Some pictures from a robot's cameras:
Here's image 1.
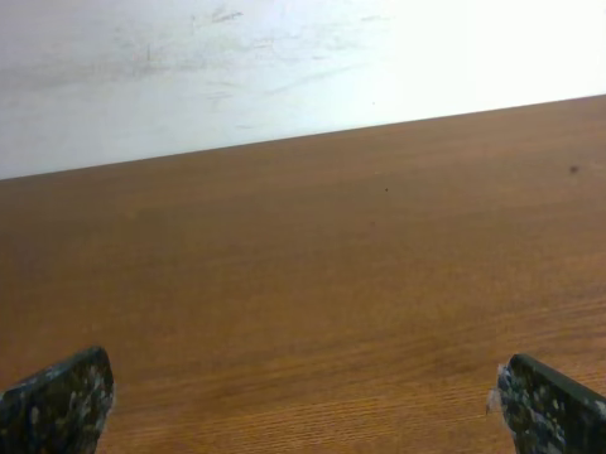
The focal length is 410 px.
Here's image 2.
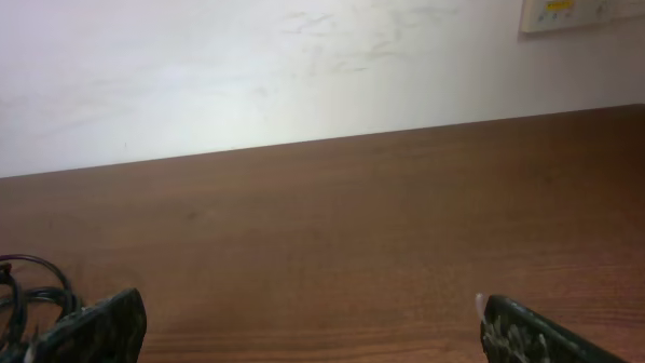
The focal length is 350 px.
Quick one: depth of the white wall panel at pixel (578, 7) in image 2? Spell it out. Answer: fifty-two centimetres
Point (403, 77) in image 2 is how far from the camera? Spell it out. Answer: fifty-eight centimetres
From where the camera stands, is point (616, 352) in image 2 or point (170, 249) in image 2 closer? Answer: point (616, 352) in image 2
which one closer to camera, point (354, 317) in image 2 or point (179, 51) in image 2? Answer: point (354, 317) in image 2
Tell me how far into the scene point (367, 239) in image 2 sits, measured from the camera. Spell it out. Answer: thirty-eight centimetres
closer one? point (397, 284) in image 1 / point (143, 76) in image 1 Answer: point (397, 284) in image 1
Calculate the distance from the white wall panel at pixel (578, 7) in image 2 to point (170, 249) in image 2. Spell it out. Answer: sixty-six centimetres
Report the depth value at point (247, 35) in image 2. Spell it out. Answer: fifty-four centimetres
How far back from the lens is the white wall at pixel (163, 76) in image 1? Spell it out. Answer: fifty-six centimetres
